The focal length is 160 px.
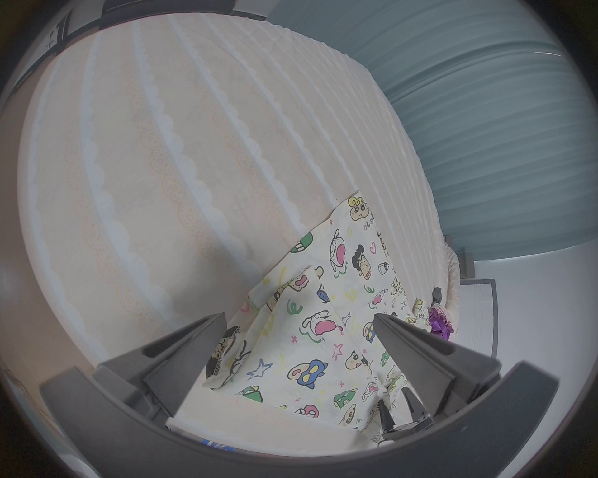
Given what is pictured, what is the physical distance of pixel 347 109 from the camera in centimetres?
33.2

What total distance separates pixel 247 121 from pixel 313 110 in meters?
0.149

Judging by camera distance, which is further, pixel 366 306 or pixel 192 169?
pixel 366 306

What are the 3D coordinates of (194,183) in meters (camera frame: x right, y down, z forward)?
(-0.092, -0.049, 0.124)

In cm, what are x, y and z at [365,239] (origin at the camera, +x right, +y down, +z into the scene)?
(11.5, 0.1, 26.4)

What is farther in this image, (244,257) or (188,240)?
(244,257)

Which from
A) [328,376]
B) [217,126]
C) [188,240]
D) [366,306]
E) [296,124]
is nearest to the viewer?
[188,240]

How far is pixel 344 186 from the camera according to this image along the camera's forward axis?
0.254 m

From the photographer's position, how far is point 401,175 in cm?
48.1

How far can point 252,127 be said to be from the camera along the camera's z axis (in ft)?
0.546

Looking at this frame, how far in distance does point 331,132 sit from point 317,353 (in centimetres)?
34.7

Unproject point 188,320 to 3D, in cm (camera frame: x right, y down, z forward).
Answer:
(-8.8, 6.6, 10.7)

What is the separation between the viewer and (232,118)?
152 millimetres

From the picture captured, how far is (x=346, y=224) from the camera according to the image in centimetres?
23.7

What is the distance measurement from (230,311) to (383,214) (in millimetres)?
343

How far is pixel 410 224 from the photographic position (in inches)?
17.88

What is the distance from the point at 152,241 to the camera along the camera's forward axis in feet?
0.326

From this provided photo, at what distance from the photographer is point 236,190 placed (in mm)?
147

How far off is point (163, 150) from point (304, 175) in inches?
6.33

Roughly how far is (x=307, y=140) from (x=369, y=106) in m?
0.466

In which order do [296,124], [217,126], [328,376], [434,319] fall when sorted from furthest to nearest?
[434,319] → [296,124] → [328,376] → [217,126]

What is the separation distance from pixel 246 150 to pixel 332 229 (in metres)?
0.144
